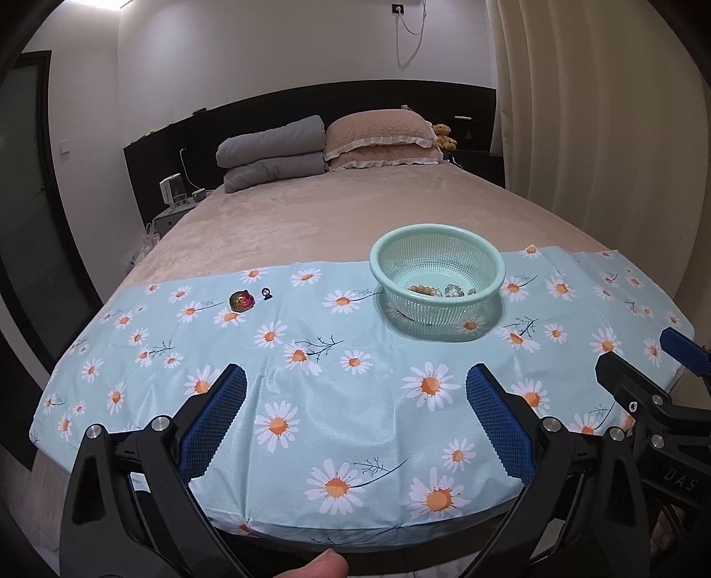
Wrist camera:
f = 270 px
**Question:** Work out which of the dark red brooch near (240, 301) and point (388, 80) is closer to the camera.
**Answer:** It's the dark red brooch near (240, 301).

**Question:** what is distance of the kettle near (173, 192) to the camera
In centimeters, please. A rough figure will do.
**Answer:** Maybe 150 cm.

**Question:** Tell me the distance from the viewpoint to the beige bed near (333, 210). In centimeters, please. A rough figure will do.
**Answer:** 83 cm or so.

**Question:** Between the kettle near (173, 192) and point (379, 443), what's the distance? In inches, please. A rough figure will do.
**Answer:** Estimated: 77 in.

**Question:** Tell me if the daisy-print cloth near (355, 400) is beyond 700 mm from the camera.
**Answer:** no

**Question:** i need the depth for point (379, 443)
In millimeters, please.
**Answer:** The depth is 254 mm.

